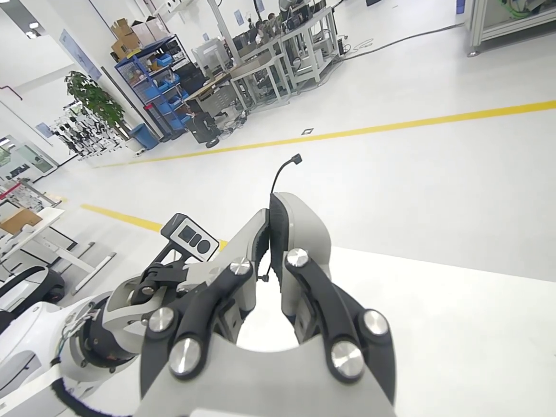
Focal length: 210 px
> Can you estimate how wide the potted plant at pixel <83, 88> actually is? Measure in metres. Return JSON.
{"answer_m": 0.509}
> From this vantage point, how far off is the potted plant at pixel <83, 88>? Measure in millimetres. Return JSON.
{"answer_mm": 4194}
